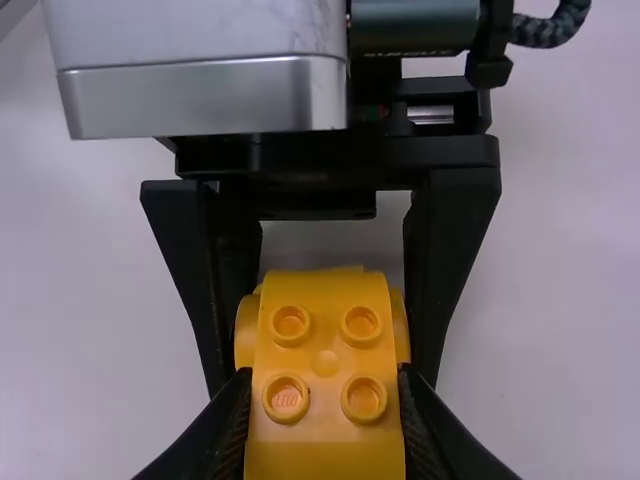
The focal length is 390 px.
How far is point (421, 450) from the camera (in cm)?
7.3
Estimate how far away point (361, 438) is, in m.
0.08
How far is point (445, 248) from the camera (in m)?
0.10
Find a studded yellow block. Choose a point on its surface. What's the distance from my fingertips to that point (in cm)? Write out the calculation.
Where the fingertips would meet: at (324, 388), depth ≈ 9.5 cm
Studded yellow block: at (323, 335), depth ≈ 9.0 cm
Forward = object depth - fingertip depth = 9.0 - 9.5 = -0.5 cm
Right of the fingertips ≈ 0.0 cm
Down from the fingertips ≈ -1.4 cm
Total distance = sqrt(forward^2 + right^2 + down^2) = sqrt((-0.5)^2 + 0.0^2 + (-1.4)^2) = 1.5 cm
